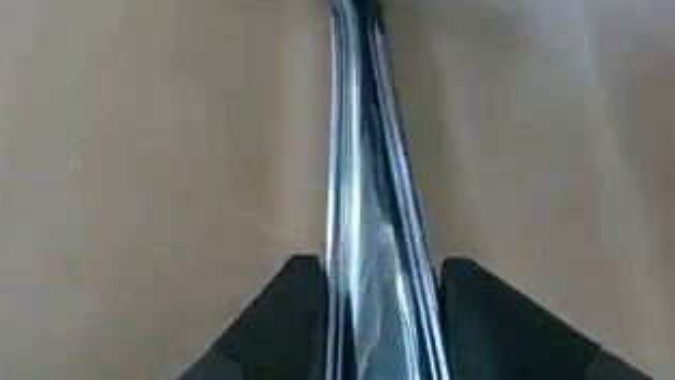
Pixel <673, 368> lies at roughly 12.2 centimeters from the camera.
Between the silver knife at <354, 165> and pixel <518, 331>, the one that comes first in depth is pixel <518, 331>.
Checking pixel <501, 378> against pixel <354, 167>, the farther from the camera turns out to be pixel <354, 167>.
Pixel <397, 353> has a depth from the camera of 9.7 centimeters.
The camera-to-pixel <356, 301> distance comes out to 10.1 centimeters.
